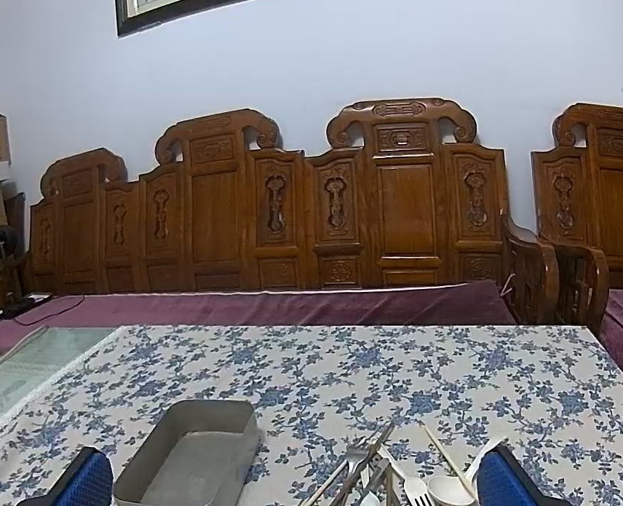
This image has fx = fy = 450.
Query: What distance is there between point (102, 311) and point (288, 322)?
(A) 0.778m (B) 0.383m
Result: A
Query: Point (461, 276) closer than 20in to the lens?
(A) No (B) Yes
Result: A
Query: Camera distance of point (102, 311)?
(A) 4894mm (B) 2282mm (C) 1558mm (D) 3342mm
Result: C
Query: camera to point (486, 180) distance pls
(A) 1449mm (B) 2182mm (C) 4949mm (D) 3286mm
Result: A
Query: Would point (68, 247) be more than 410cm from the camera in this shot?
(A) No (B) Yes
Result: A
